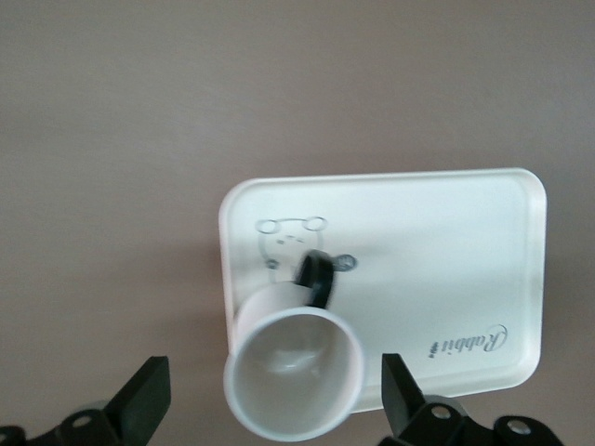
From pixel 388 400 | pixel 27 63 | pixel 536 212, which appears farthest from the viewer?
pixel 536 212

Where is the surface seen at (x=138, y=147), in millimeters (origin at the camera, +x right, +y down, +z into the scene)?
(-133, -65, 293)

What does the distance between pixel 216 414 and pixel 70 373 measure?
12.9 centimetres

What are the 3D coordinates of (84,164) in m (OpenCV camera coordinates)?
(-0.174, -0.050, 0.287)

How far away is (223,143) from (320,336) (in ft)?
0.612

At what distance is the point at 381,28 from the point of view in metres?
0.317

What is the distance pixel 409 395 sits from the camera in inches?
4.56

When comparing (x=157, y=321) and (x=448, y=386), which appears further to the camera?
(x=448, y=386)

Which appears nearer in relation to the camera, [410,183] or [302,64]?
[302,64]

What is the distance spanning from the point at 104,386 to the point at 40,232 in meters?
0.141

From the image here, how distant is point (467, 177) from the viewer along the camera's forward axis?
0.343 meters

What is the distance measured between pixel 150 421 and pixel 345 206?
0.767 feet

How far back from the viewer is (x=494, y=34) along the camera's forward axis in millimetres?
335

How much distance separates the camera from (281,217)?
0.316 m

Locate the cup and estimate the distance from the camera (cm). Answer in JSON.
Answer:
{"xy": [293, 373], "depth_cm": 31.2}

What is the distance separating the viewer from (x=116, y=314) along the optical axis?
0.303 m

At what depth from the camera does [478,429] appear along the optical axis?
10.3 cm

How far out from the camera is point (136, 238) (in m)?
0.300
